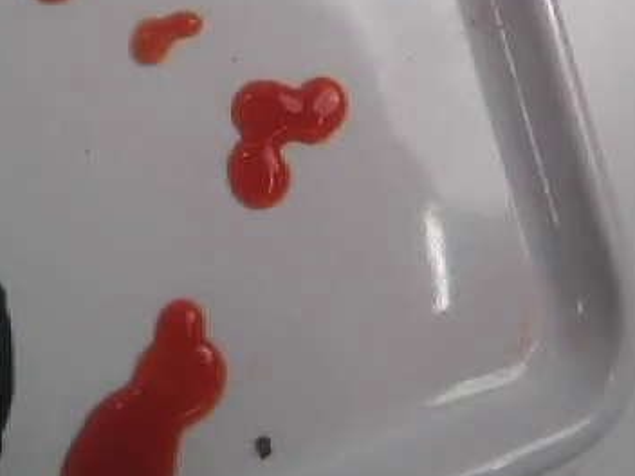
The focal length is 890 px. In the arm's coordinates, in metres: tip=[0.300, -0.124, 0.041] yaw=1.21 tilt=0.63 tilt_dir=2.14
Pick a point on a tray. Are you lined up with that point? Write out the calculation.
Tray: at (421, 318)
Going straight down, the gripper lands at: (252, 341)
Gap right in the image: about 0.036 m
Gap up in the image: about 0.004 m
Image right, in the arm's axes = (cos(yaw), sin(yaw)) = (cos(1.21), sin(1.21)) = (0.353, 0.936)
Image up, in the arm's axes = (-sin(yaw), cos(yaw)) = (-0.936, 0.353)
Move = gap right * image right + gap up * image up = 0.036 * (0.353, 0.936) + 0.004 * (-0.936, 0.353) = (0.009, 0.035) m
Goal = tip + move = (0.300, -0.124) + (0.009, 0.035) = (0.309, -0.089) m
Distance to move = sqrt(0.009^2 + 0.035^2) = 0.036 m
Lined up (within 0.02 m)? 0.036 >= 0.02, so no
